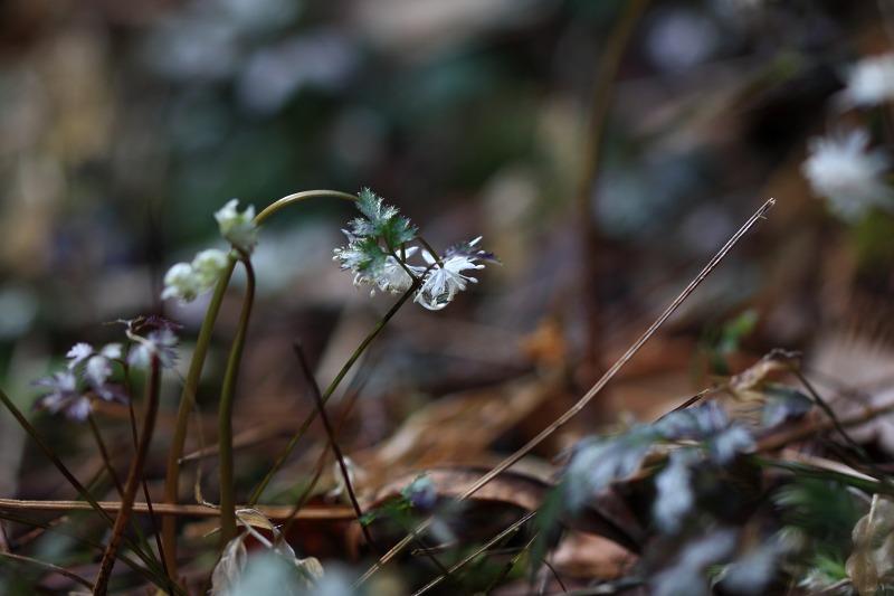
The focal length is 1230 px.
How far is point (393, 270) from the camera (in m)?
0.205
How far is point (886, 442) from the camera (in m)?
0.257
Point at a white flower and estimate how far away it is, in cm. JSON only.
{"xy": [446, 278], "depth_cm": 20.5}
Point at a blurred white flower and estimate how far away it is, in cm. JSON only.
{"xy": [63, 396], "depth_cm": 20.7}
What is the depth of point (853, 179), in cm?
29.7
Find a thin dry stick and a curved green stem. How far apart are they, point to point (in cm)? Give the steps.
Thin dry stick: pixel (589, 394), depth ≈ 23.1 cm
Curved green stem: pixel (196, 378), depth ≈ 21.0 cm
Difference across the image ≈ 7.0 cm
Depth difference = 23.1 - 21.0 = 2.1 cm
Distance = √(difference across the image² + depth difference²) = √(7.0² + 2.1²) = 7.3 cm
